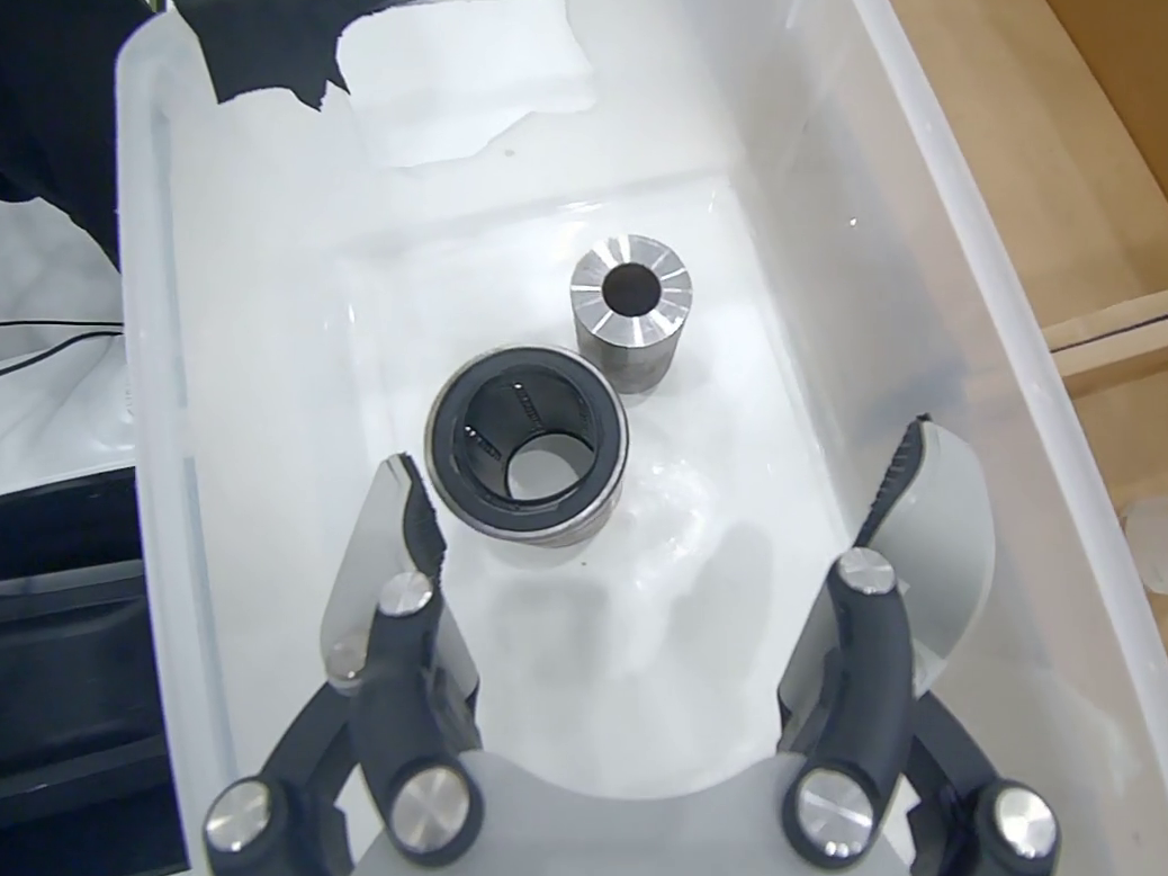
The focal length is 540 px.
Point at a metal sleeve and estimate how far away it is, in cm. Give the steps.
Location: (629, 325)
Endpoints: (569, 291), (681, 332)
Span in pixels = √((681 - 569)² + (332 - 291)²) = 119 px
True span ≈ 3.6 cm
Distance from the camera = focal length · true span / span in pixels = 540 · 3.6 / 119 = 16.3 cm
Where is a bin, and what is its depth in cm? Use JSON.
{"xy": [145, 341], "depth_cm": 11.3}
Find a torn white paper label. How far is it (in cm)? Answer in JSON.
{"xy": [461, 95], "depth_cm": 16.3}
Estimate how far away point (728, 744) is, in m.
0.186
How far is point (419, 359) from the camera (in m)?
0.207
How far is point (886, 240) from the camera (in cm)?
15.0
